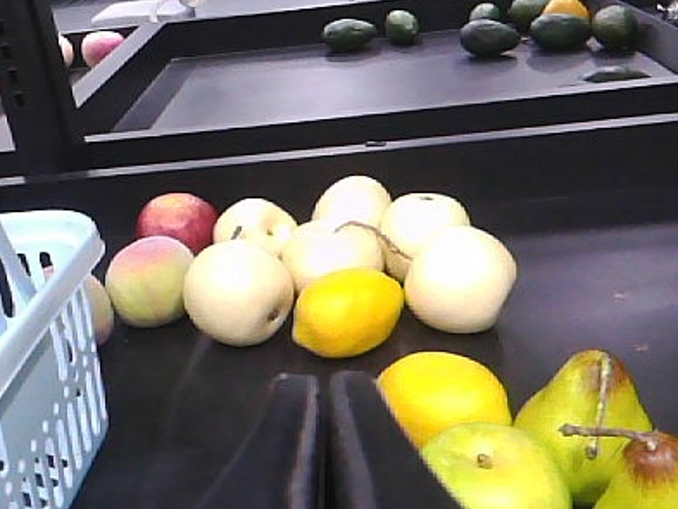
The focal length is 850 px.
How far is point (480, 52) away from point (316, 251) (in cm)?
80.5

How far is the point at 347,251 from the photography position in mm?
674

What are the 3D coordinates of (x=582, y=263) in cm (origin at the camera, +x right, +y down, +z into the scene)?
(20.6, 0.7, 73.4)

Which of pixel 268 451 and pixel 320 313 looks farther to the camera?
pixel 320 313

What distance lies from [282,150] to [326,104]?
293 mm

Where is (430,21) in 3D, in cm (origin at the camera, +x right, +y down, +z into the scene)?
(16.8, -43.3, 157.8)

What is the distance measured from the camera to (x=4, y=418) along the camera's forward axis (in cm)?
41.9

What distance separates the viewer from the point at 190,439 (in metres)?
0.572

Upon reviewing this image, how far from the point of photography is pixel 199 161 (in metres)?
0.876

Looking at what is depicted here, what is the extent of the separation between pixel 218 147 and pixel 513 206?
1.095 feet

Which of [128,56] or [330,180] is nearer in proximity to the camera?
[330,180]

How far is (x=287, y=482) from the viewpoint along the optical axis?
0.087 m

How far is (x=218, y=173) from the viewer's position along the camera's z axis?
2.824ft

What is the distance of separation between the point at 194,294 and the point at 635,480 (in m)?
0.363

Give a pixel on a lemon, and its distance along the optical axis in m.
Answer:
(442, 394), 0.498 m

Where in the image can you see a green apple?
(502, 490)

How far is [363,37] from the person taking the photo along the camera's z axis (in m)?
1.504

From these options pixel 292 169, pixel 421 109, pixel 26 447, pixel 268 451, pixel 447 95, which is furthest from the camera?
pixel 447 95

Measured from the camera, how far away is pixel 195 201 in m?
0.789
